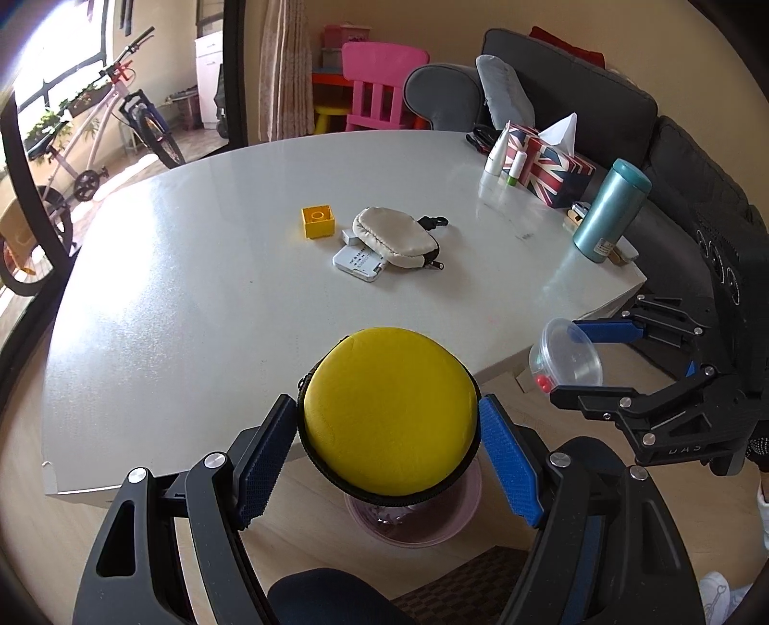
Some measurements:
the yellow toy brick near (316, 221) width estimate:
32 millimetres.
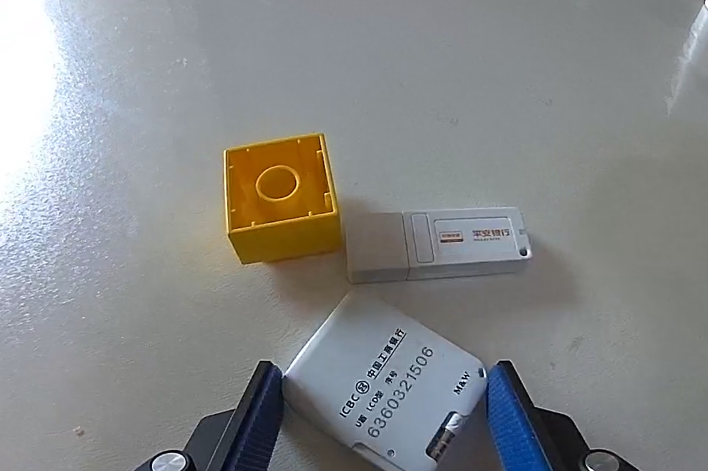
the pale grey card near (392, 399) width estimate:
48 millimetres.
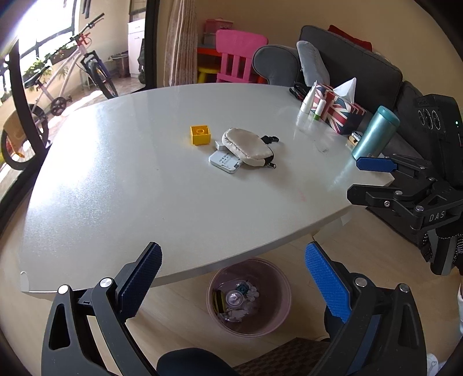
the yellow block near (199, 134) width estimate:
34 millimetres.
